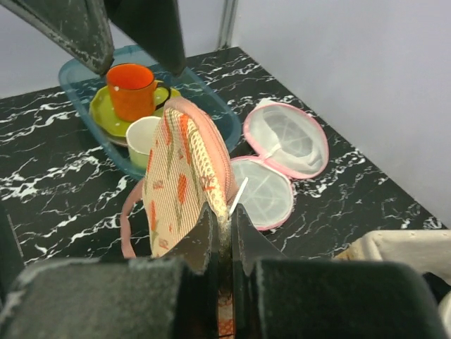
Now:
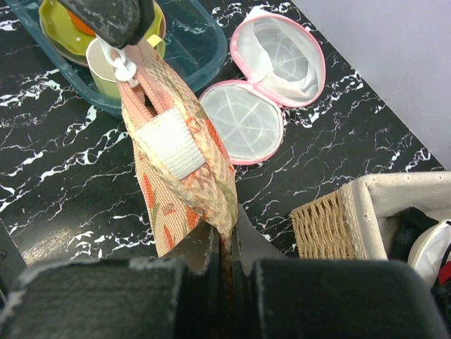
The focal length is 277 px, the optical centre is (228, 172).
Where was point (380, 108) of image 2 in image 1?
[383, 180]
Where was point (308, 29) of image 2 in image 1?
[310, 115]
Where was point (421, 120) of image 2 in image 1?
[424, 190]
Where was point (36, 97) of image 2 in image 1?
[77, 170]
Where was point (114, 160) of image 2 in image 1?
[138, 225]
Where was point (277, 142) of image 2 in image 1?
[289, 210]
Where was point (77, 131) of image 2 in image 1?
[108, 198]
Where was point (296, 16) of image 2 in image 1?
[299, 105]
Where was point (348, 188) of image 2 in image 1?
[357, 245]
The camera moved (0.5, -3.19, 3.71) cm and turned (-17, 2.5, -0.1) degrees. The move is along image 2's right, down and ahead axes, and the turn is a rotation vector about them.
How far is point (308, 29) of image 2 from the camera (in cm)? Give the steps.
In image 1: (310, 115)
Lens distortion: small
Without the rotation = (310, 115) rotated by (17, -2.5, 0.1) degrees = (306, 22)
Shift in y = 22 - 29 = -7 px, too small to triangulate
Depth: about 63.0 cm
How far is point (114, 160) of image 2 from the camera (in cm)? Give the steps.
In image 1: (138, 225)
Lens distortion: small
Without the rotation = (138, 225) rotated by (17, -2.5, 0.1) degrees = (126, 142)
Shift in y = 142 - 160 = -18 px
Pixels from centre = 142 - 172 = -30 px
Depth = (focal length * move down - pixels from centre * move ahead) / shift = (277 * (-3.19) - (-30) * 3.71) / (-18) = (-883.63 - (-111.3)) / (-18) = -772.33 / (-18) = 42.9 cm
